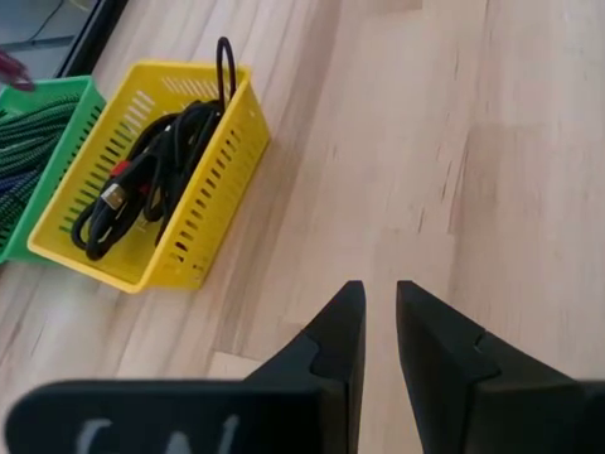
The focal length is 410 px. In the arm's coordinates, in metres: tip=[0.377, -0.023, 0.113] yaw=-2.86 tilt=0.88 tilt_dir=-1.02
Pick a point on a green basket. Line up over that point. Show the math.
Green basket: pixel (6, 247)
Where the gripper would land: (435, 370)
Offset right in the picture ≈ -0.287 m
Offset up in the picture ≈ 0.090 m
Picture right, in the arm's axes = (cos(yaw), sin(yaw)) = (cos(-2.86), sin(-2.86)) = (-0.961, -0.278)
Picture up, in the arm's axes = (-sin(yaw), cos(yaw)) = (0.278, -0.961)
Move = offset right × picture right + offset up × picture up = -0.287 × (-0.961, -0.278) + 0.090 × (0.278, -0.961) = (0.301, -0.007) m
New position = tip + move = (0.377, -0.023) + (0.301, -0.007) = (0.678, -0.030) m
Distance to move = √(0.301² + (-0.007)²) = 0.301 m
Lined up before moving (within 0.02 m)? 0.301 ≥ 0.02, so no
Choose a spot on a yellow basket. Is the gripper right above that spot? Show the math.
Yellow basket: pixel (163, 86)
Where the gripper would land: (435, 370)
Offset right in the picture ≈ -0.173 m
Offset up in the picture ≈ 0.203 m
Picture right, in the arm's axes = (cos(yaw), sin(yaw)) = (cos(-2.86), sin(-2.86)) = (-0.961, -0.278)
Picture up, in the arm's axes = (-sin(yaw), cos(yaw)) = (0.278, -0.961)
Move = offset right × picture right + offset up × picture up = -0.173 × (-0.961, -0.278) + 0.203 × (0.278, -0.961) = (0.223, -0.147) m
New position = tip + move = (0.377, -0.023) + (0.223, -0.147) = (0.600, -0.170) m
Distance to move = √(0.223² + (-0.147)²) = 0.267 m
Lined up (within 0.02 m)? 0.267 ≥ 0.02, so no
